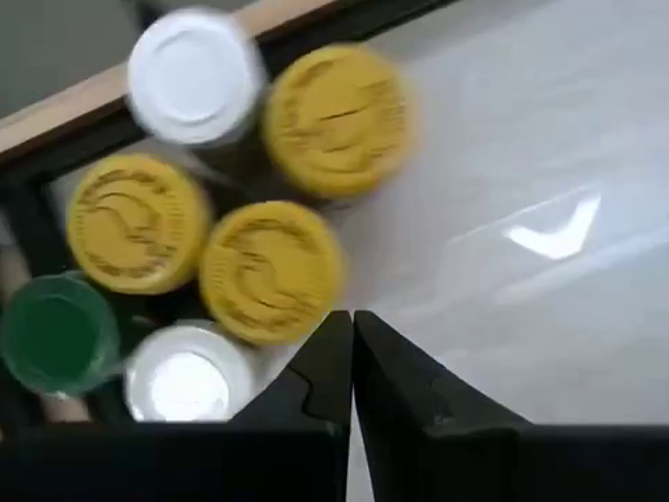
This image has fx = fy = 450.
[request] Someone meant to say 'the right one' of the yellow-lidded spice jar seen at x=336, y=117 and the yellow lid seen at x=138, y=215, as the camera sees them, but said 'the left one' by mistake. Which did they intend, the yellow lid seen at x=138, y=215 or the yellow-lidded spice jar?
[reply] the yellow-lidded spice jar
[request] Going from the top of the image toward the bottom, which do you get to later: the green lid seen at x=57, y=342 or the white lid seen at x=194, y=62?
[reply] the green lid
[request] Which is safer from a crop that removes the bottom part of the photo, the yellow-lidded spice jar or the yellow lid seen at x=138, y=215?
[reply] the yellow-lidded spice jar
[request] Would the left arm have the shorter reach to the green lid seen at x=57, y=342, if arms stood at the photo's left and right edges?
[reply] yes
[request] If I tell a helper to swap the yellow-lidded spice jar with the yellow lid seen at x=138, y=215, in which direction would they carry the yellow lid seen at x=138, y=215 across the image, right or left?
[reply] right
